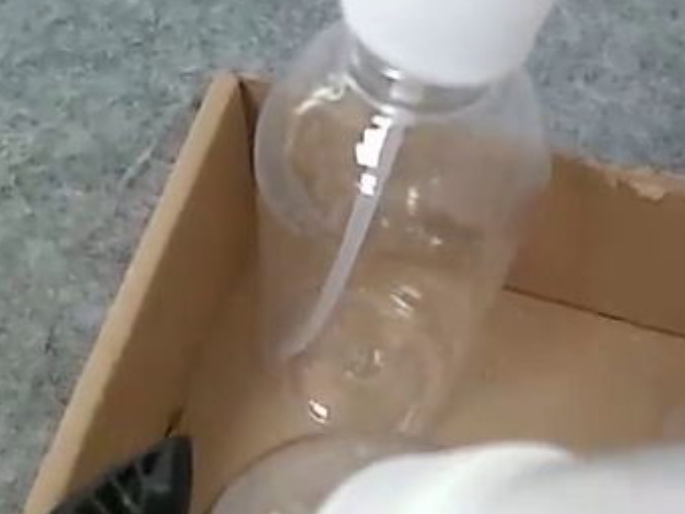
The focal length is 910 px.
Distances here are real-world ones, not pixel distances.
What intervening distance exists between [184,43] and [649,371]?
0.172m

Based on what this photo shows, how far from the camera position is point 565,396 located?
254 millimetres

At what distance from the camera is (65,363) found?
232 millimetres

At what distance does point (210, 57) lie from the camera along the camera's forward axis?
0.290 m

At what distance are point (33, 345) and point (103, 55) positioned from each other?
0.100 meters

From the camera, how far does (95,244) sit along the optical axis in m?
0.250

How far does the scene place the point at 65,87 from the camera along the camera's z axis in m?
0.274

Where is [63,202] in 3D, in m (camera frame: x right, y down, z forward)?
(-0.079, -0.015, 0.255)

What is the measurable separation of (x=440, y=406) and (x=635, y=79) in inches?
5.66

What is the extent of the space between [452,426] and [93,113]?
0.139 meters

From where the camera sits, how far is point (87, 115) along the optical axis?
0.886ft

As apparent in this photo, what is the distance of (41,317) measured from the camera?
23.7 cm

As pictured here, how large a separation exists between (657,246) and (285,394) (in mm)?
104

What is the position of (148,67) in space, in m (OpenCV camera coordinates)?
(-0.060, -0.059, 0.283)

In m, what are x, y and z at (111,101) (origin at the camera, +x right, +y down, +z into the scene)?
(-0.070, -0.047, 0.274)

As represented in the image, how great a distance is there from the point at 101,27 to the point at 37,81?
0.030 meters

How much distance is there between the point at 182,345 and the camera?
0.741ft

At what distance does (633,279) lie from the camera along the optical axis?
0.829ft
